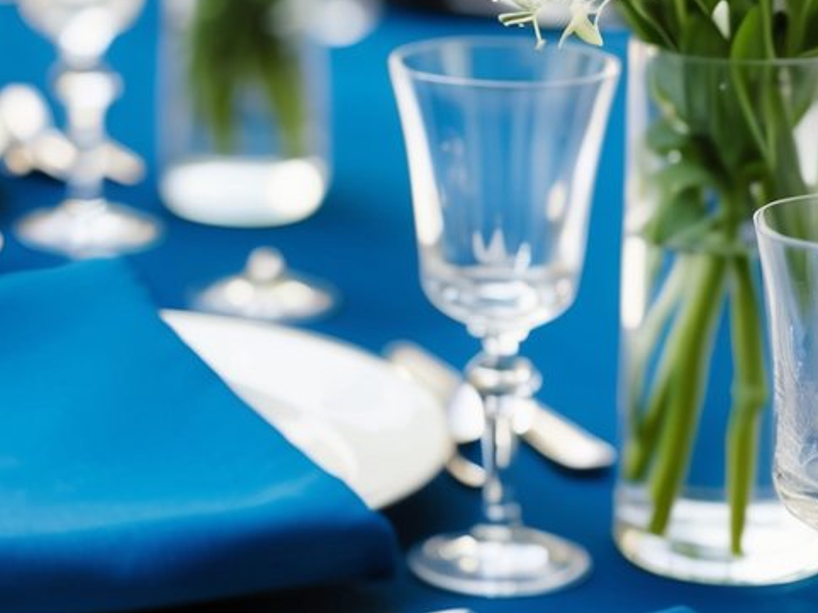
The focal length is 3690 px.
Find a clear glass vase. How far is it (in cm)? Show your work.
Location: (713, 304)
Edge pixels: (691, 581), (733, 61)
Apparent size = sqrt((733 - 691)**2 + (581 - 61)**2) = 522 px
Physical size ~ 14.5 cm
Depth = focal length * physical size / apparent size = 3690 * 14.5 / 522 = 102.5 cm
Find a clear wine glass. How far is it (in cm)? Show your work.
Location: (499, 253)
Edge pixels: (499, 31), (499, 596)
Apparent size = 596 - 31 = 565 px
Physical size ~ 15.9 cm
Depth = focal length * physical size / apparent size = 3690 * 15.9 / 565 = 103.8 cm
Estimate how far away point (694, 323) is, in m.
1.023
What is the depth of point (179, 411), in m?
1.069
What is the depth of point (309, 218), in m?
1.364
